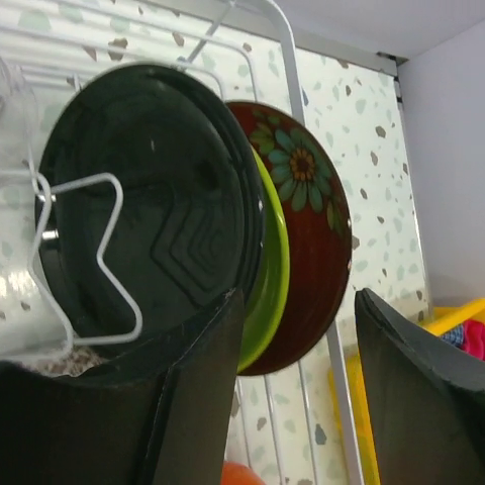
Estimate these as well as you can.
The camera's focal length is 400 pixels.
As a diptych made by cutting this image in two, which panel omits the part of the black plate at (152, 212), right or left?
Right

For a person standing where the camera is and facing the same way, which hand, left or right, is farther from the black plate at (152, 212)?
Right

